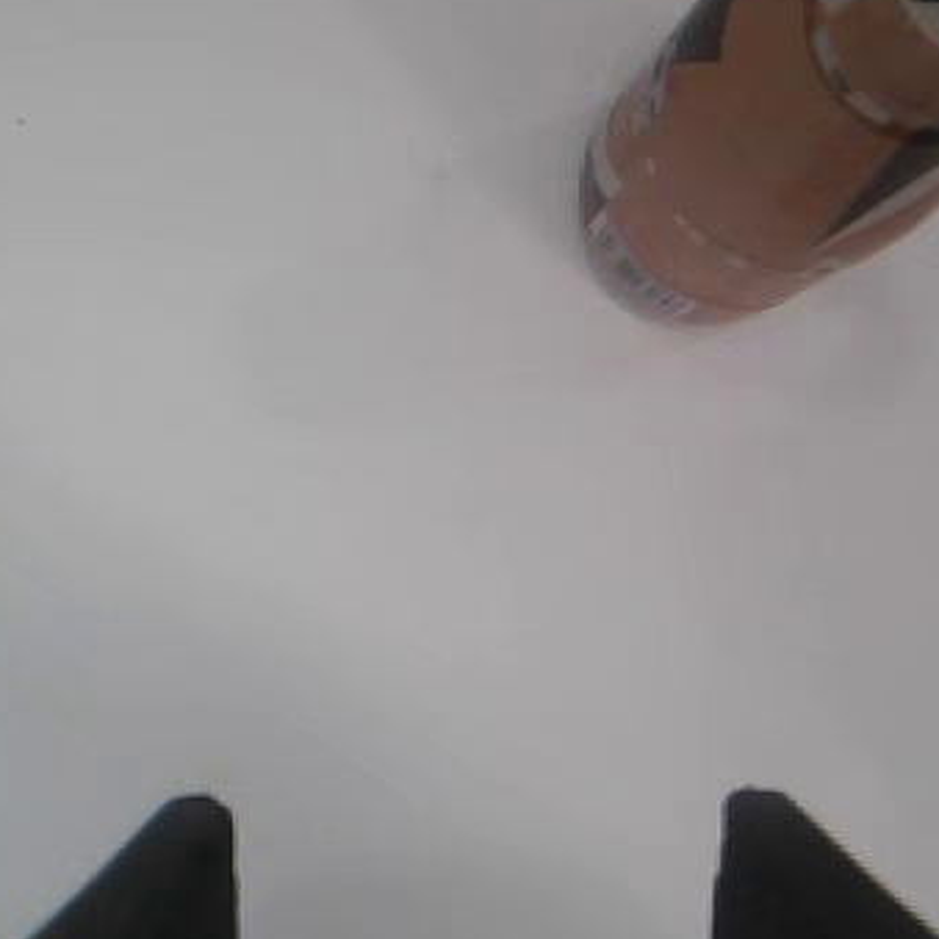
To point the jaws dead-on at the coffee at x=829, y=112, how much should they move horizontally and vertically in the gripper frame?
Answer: 2.1 inches right, then 2.3 inches up
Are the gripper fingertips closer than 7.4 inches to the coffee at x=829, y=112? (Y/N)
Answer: Y
